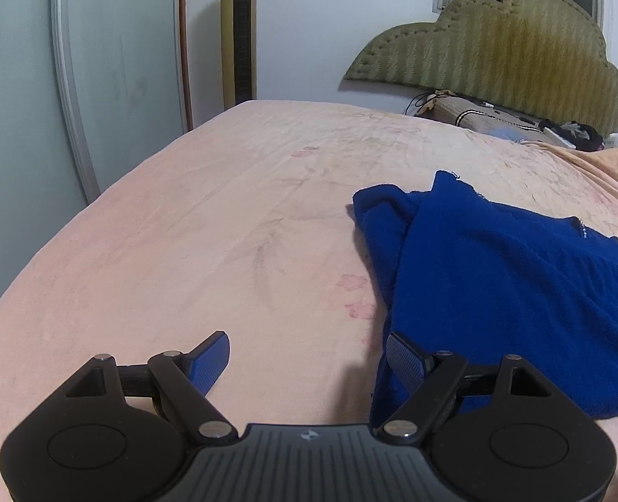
Q1. What's the camera depth reading for the spot at (117, 465)?
A1. About 0.042 meters

Q2. What is the Euclidean distance between the spot at (103, 37) and the spot at (422, 331)?
A2. About 1.059 meters

Q3. What margin of depth does the spot at (103, 37) have over the spot at (254, 332)?
A3. About 0.428 meters

Q4. Can you measure the spot at (117, 465) to the spot at (292, 90)?
A4. About 1.489 meters

Q5. what is distance of the spot at (292, 90) to the camera
A5. About 1.314 meters

Q6. Compared with the spot at (422, 331), is the spot at (87, 40) farther from the camera? Write 1 for yes and 0 for no.
A6. 1

Q7. So how far away from us is the spot at (351, 245) in this picture?
A7. About 0.268 meters

